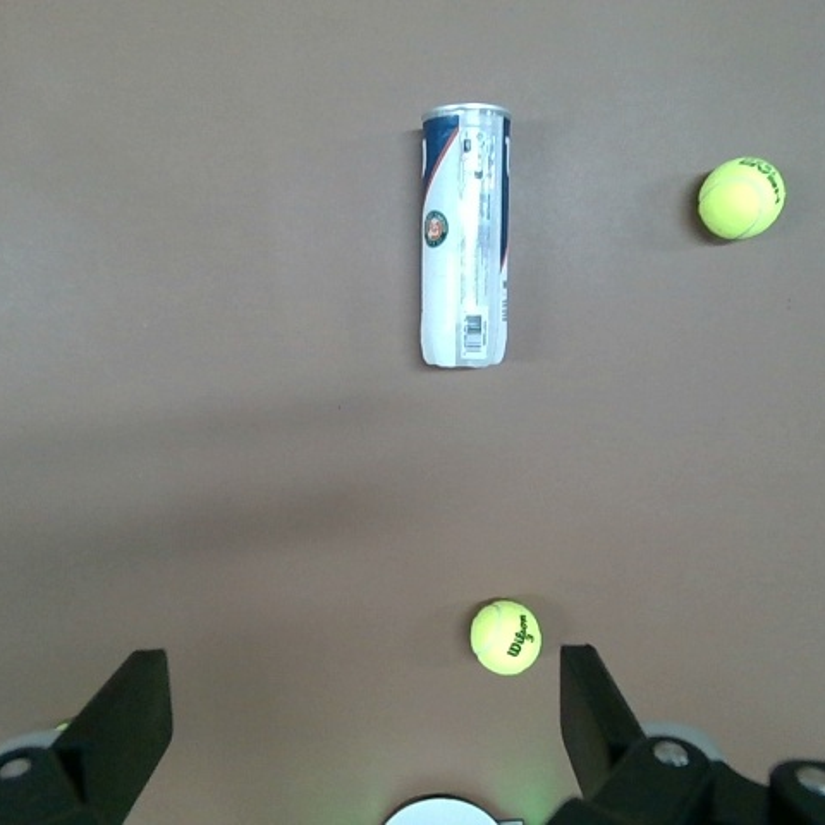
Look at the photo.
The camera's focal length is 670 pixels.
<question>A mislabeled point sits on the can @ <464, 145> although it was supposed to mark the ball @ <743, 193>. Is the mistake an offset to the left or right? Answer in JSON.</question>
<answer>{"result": "left"}</answer>
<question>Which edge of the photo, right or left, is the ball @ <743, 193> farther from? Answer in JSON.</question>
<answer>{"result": "left"}</answer>
